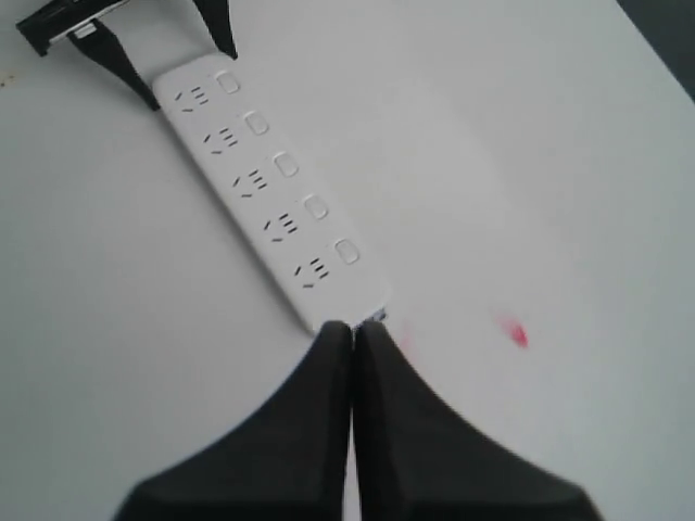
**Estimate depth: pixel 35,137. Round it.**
The depth is 42 centimeters.

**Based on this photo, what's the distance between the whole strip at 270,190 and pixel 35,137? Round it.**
Just about 19 centimeters.

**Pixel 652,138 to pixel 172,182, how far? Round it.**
43 centimeters

